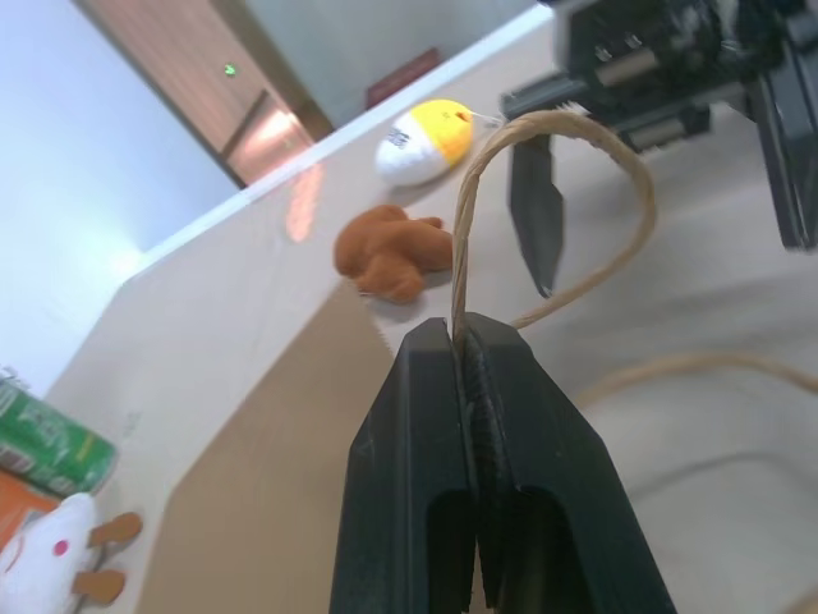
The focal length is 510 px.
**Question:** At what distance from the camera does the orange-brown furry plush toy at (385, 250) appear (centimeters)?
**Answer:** 34.8

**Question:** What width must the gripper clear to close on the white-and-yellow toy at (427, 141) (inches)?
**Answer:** 2.5

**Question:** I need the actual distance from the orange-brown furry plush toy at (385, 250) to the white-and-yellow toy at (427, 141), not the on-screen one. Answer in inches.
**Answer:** 5.3

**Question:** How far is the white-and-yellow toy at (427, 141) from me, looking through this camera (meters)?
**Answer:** 0.430

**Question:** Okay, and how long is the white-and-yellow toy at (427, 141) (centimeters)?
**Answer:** 9.9

